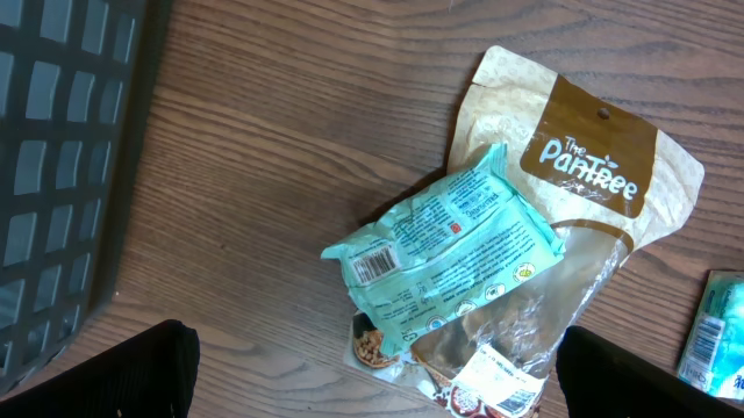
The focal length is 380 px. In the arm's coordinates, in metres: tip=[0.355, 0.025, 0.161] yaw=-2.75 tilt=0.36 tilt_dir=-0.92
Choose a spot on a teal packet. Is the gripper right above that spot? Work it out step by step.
Teal packet: at (460, 243)
Going straight down, the gripper lands at: (392, 241)
Offset right in the image ≈ 0.038 m
Offset up in the image ≈ 0.001 m
Image right, in the arm's axes = (cos(yaw), sin(yaw)) = (cos(-2.75), sin(-2.75)) = (-0.924, -0.382)
Image up, in the arm's axes = (-sin(yaw), cos(yaw)) = (0.382, -0.924)
Move = offset right * image right + offset up * image up = 0.038 * (-0.924, -0.382) + 0.001 * (0.382, -0.924) = (-0.035, -0.015) m
Goal = tip + move = (0.355, 0.025) + (-0.035, -0.015) = (0.320, 0.010) m
Distance to move = sqrt((-0.035)^2 + (-0.015)^2) = 0.038 m
Lined up (within 0.02 m)? 0.038 >= 0.02, so no
